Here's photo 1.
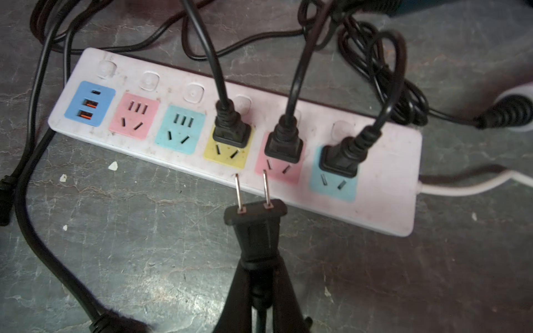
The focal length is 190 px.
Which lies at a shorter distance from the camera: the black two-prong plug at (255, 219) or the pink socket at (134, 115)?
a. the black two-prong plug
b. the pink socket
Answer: a. the black two-prong plug
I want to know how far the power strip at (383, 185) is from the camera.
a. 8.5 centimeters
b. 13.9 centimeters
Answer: b. 13.9 centimeters
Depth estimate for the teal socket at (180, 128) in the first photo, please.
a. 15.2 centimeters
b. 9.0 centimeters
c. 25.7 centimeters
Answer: a. 15.2 centimeters
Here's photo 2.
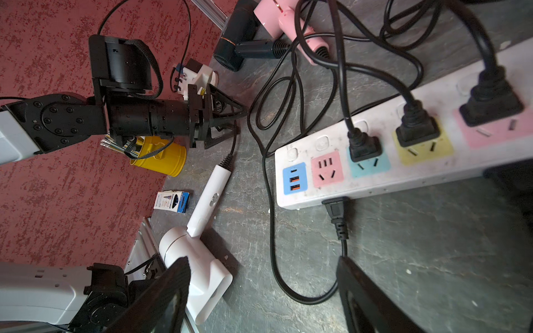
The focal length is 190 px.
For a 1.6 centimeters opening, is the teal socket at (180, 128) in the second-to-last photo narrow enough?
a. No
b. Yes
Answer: a. No
